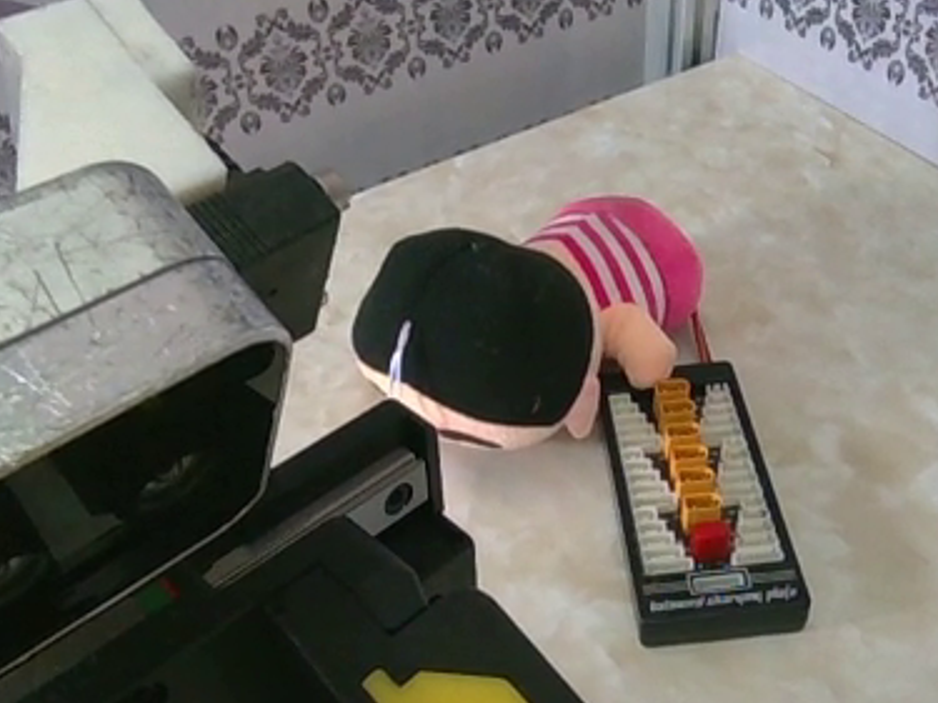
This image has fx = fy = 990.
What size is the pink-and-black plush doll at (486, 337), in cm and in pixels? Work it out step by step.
True size ≈ 16.9 cm
Edge pixels: (362, 363), (698, 295)
Size in the image = sqrt((698 - 362)^2 + (363 - 295)^2) = 343 px
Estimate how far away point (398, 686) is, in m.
0.126
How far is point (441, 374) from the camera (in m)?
0.411
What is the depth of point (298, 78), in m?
0.626
